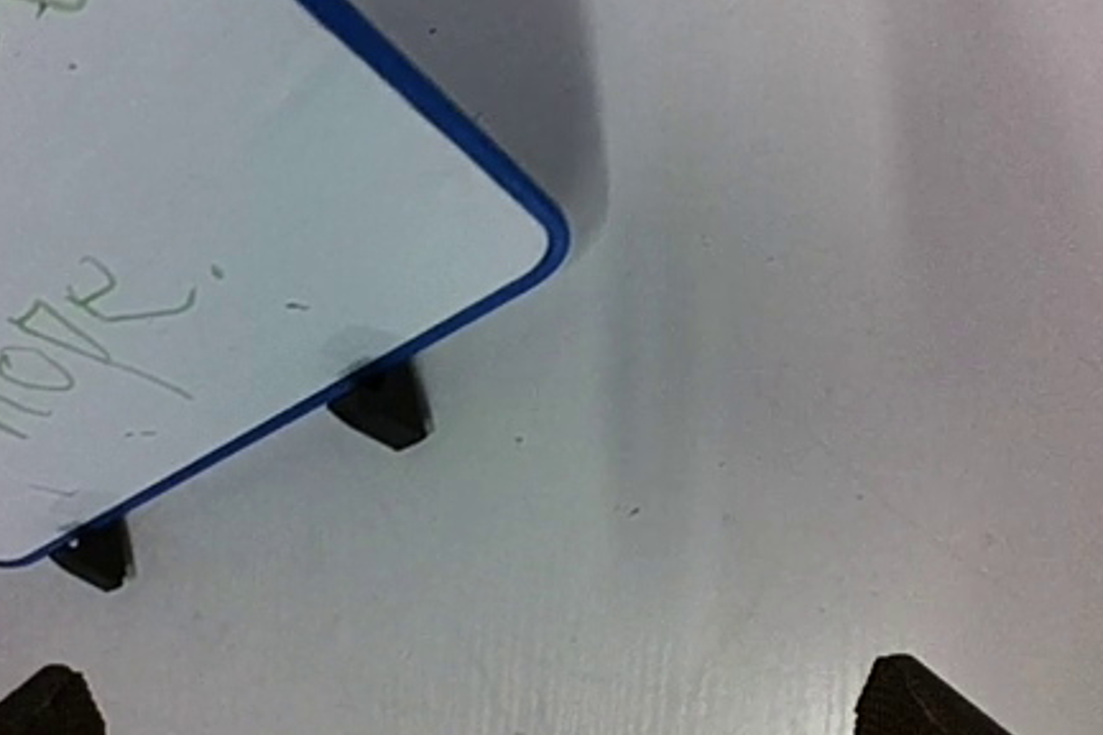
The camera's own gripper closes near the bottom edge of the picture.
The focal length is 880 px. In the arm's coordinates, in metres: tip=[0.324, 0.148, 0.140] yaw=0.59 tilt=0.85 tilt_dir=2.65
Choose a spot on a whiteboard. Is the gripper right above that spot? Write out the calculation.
Whiteboard: at (65, 185)
Where the gripper would land: (749, 591)
Gap right in the picture ≈ -0.110 m
Gap up in the picture ≈ 0.091 m
Picture right, in the arm's axes = (cos(yaw), sin(yaw)) = (cos(0.59), sin(0.59)) = (0.831, 0.556)
Picture up, in the arm's axes = (-sin(yaw), cos(yaw)) = (-0.556, 0.831)
Move = gap right × picture right + gap up × picture up = -0.110 × (0.831, 0.556) + 0.091 × (-0.556, 0.831) = (-0.142, 0.014) m
New position = tip + move = (0.324, 0.148) + (-0.142, 0.014) = (0.182, 0.162) m
Length of the move = √((-0.142)² + 0.014²) = 0.143 m
Lined up (within 0.02 m)? 0.143 ≥ 0.02, so no
